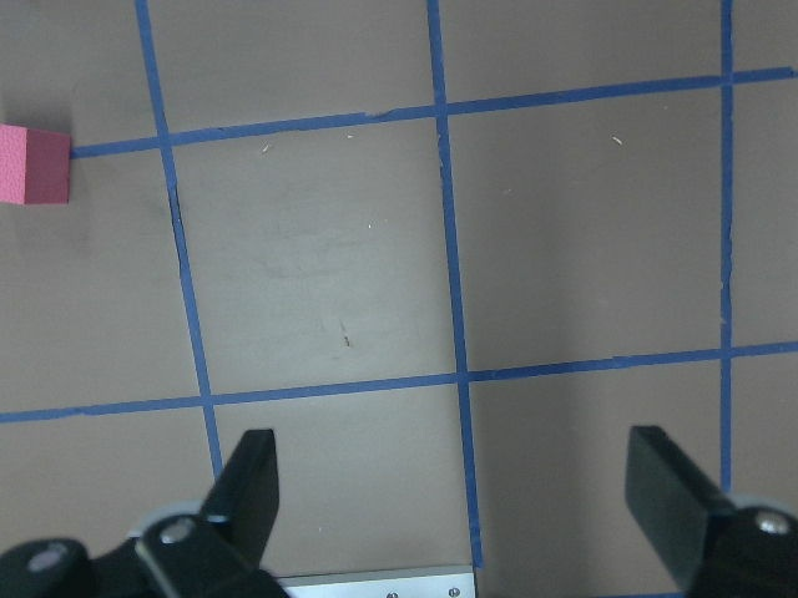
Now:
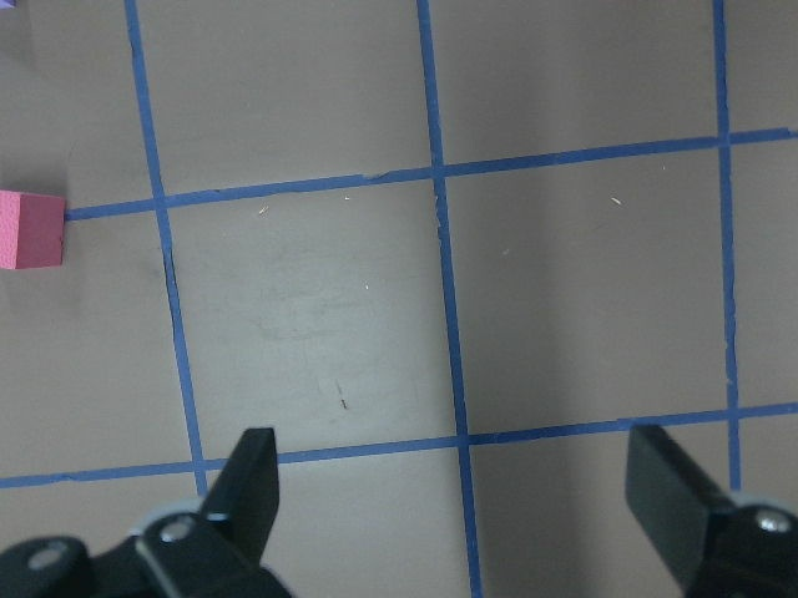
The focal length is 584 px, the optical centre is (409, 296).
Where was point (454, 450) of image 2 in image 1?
[454, 386]
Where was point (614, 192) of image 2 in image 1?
[615, 132]
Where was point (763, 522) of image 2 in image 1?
on the gripper
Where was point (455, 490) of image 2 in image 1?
[455, 425]
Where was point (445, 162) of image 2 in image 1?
[448, 100]
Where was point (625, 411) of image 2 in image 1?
[621, 350]
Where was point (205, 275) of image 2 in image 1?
[210, 214]
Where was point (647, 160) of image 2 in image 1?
[650, 99]
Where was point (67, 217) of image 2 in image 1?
[73, 154]
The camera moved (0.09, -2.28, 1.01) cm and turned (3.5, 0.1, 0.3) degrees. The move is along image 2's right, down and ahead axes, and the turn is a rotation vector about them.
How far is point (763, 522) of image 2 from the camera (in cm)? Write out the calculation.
Match in image 1: it moves with the camera, so can't triangulate
Depth by eye ≈ 9.8 cm
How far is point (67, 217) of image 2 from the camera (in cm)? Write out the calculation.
Match in image 1: (73, 154)
Lens distortion: small
With the camera's turn undone = (73, 154) rotated by (-3.5, -0.1, -0.3) degrees = (75, 193)
Disparity in y = 193 − 217 = -24 px
Pixels from centre = 193 − 296 = -103 px
Depth = (focal length × move down − pixels from centre × move ahead) / disparity = (584 × (-2.28) − (-103) × 1.01) / (-24) = (-1331.52 − (-104.03)) / (-24) = -1227.49 / (-24) = 51.1 cm
